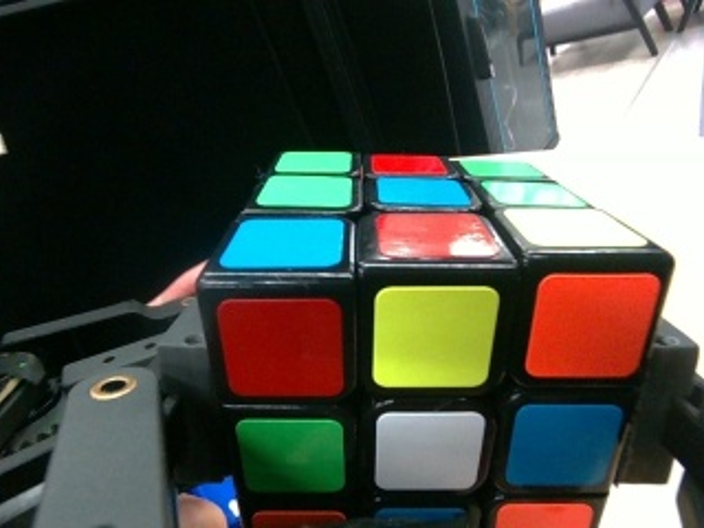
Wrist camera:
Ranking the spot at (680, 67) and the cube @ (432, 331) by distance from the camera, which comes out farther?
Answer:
The spot at (680, 67)
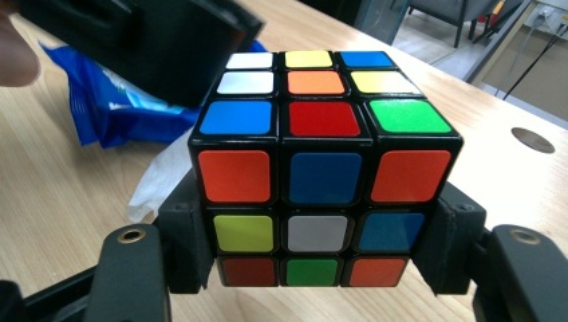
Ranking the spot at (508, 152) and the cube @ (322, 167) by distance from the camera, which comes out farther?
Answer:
The spot at (508, 152)
